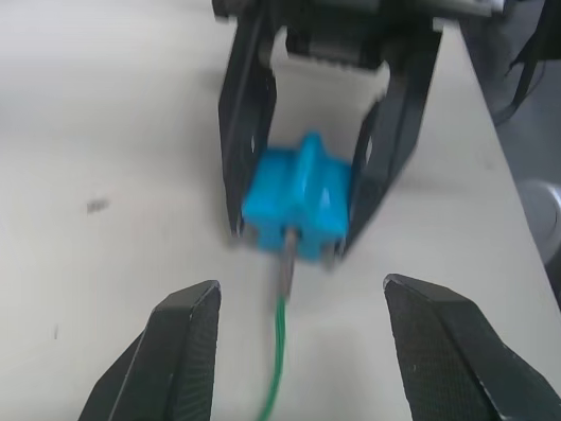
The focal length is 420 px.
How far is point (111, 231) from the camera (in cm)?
13.9
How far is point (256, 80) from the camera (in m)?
0.128
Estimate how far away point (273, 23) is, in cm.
13.2
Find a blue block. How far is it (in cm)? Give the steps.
Location: (300, 186)
Opposite edges: (252, 182), (347, 204)
Span in pixels = √((347 - 252)² + (204 - 182)²) = 98 px
Real span ≈ 3.0 cm
Depth = focal length · real span / span in pixels = 420 · 3.0 / 98 = 12.9 cm
